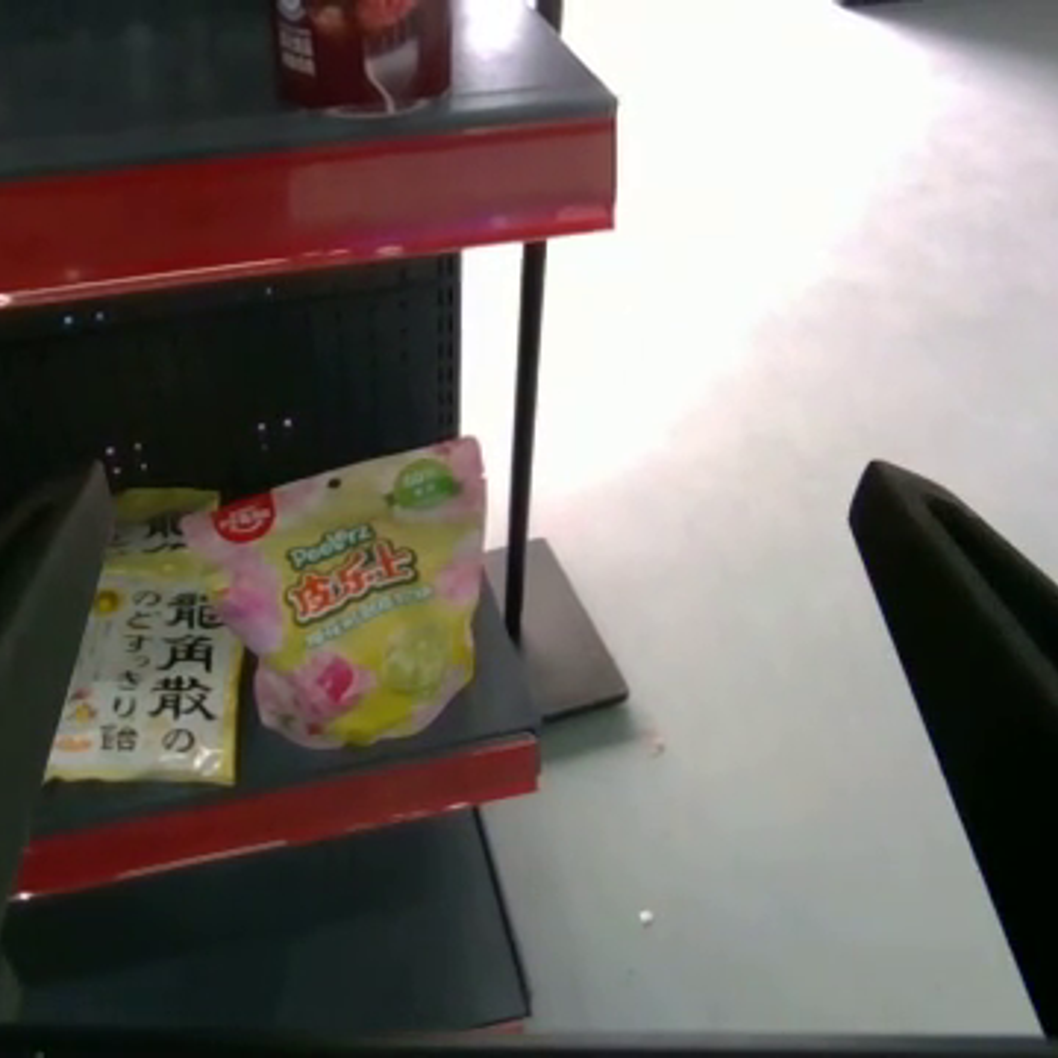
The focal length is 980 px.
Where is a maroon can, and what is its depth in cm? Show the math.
Position in the image: (362, 48)
Opposite edges: (277, 57), (451, 57)
Span in pixels = 451 - 277 = 174 px
Actual span ≈ 6.1 cm
Depth = focal length · actual span / span in pixels = 980 · 6.1 / 174 = 34.4 cm
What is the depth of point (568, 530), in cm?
157.0
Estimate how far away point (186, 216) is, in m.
0.330
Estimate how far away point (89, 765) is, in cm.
63.2
